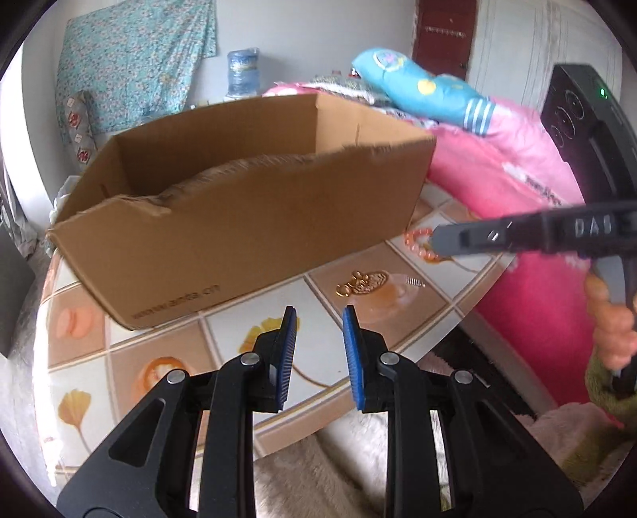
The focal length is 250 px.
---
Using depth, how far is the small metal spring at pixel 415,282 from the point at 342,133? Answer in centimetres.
21.5 cm
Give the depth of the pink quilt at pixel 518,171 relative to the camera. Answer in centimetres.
40.8 cm
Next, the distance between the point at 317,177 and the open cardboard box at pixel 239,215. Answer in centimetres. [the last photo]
5.4 cm
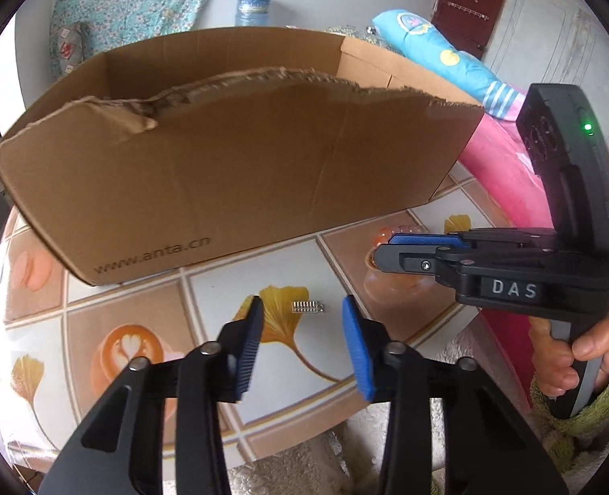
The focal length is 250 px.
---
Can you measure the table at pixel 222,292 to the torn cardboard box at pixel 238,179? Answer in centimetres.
6.9 cm
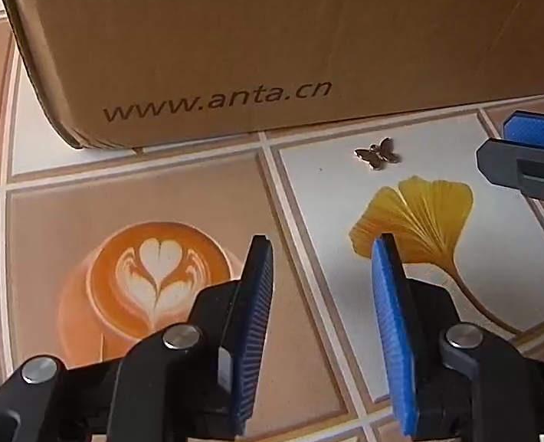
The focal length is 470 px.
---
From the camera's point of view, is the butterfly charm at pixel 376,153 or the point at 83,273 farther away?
The butterfly charm at pixel 376,153
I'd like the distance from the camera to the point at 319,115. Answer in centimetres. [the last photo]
16.8 cm
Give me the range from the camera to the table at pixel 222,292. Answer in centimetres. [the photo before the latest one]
13.9 cm
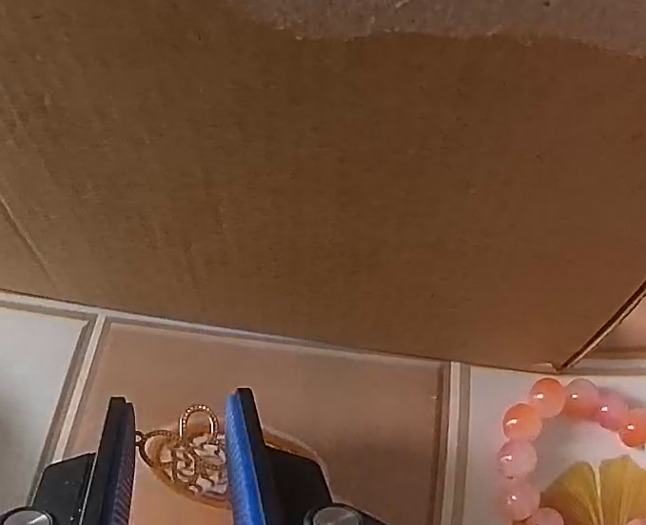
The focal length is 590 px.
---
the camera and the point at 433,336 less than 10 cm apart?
No
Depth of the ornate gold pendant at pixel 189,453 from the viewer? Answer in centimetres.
13.4 cm
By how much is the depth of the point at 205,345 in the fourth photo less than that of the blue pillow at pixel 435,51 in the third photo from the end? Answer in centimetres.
30.3 cm
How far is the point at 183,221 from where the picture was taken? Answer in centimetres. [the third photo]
15.1 cm
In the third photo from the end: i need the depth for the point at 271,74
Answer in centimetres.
6.9 cm
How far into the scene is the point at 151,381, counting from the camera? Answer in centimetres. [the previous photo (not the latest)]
7.4 cm
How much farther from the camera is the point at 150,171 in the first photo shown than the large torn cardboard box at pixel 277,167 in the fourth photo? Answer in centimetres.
16.2 cm
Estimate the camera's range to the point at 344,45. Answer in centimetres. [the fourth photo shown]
7.2 cm
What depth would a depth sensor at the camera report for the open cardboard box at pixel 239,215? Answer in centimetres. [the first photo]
14.0 cm
